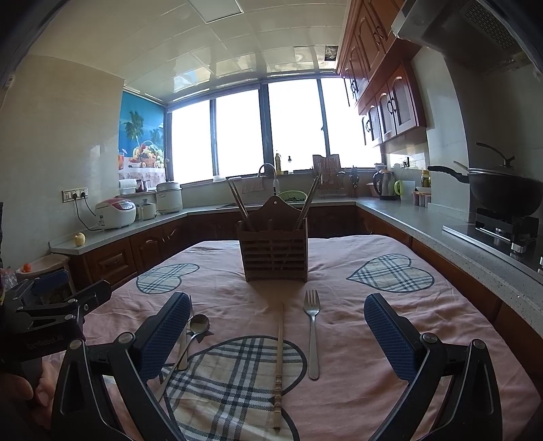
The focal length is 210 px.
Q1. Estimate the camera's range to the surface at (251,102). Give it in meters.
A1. Approximately 2.104 m

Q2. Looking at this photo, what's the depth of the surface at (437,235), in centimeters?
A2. Approximately 48.2 cm

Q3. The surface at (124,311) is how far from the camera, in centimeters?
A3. Approximately 32.2 cm

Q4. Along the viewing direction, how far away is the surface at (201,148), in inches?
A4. Approximately 91.3 in

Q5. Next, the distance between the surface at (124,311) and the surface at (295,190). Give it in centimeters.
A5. Approximately 174.4 cm

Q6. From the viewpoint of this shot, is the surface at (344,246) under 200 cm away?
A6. Yes

